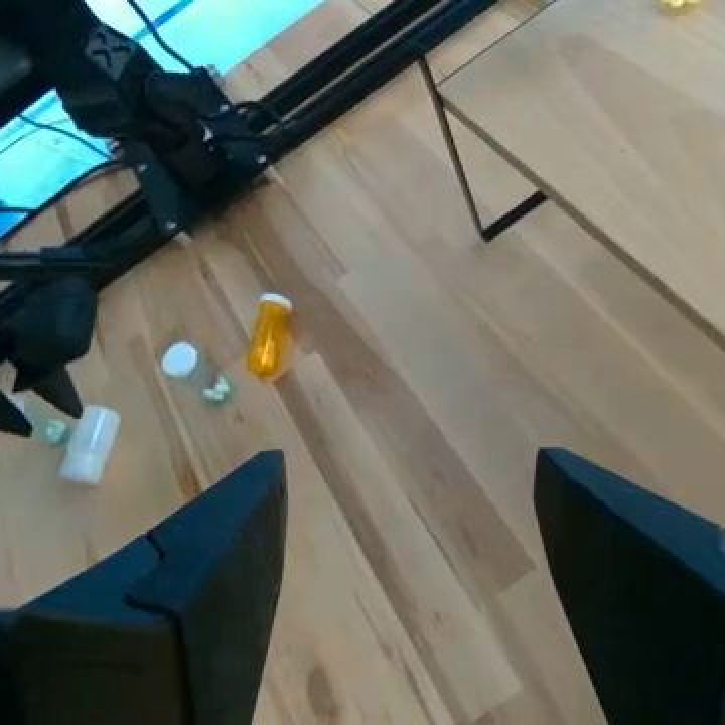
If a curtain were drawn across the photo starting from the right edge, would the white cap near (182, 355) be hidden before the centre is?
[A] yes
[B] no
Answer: [B]
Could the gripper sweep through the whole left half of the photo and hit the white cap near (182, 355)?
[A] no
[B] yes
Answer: [B]
